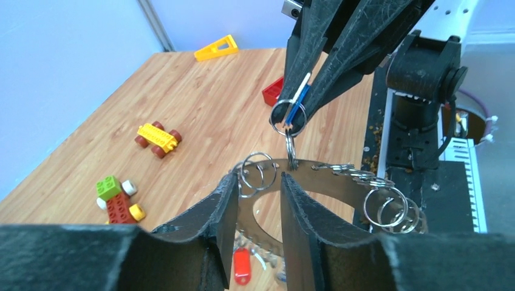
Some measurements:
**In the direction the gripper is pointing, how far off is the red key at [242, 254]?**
3.1cm

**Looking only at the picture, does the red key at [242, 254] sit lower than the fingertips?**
yes

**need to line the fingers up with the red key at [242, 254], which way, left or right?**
left

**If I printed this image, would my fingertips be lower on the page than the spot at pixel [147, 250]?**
no

